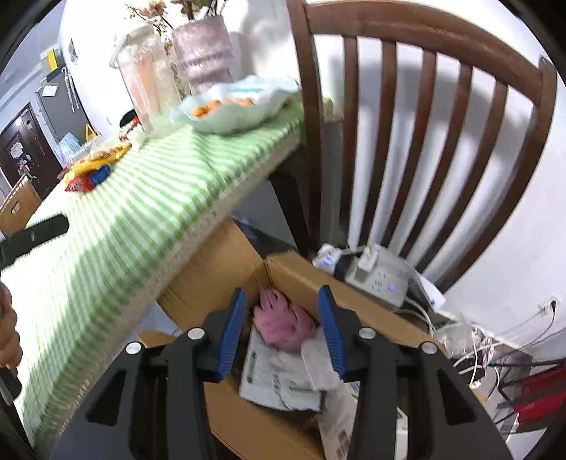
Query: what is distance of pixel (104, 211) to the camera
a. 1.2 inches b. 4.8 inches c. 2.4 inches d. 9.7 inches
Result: d
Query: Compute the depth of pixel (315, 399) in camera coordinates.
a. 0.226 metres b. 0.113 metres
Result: a
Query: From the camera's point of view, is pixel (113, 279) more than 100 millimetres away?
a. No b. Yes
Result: b
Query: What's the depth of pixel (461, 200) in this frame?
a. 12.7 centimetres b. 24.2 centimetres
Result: b
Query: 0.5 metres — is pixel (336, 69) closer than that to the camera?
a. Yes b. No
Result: a
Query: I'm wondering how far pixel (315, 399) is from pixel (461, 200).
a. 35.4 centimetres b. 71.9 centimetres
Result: a
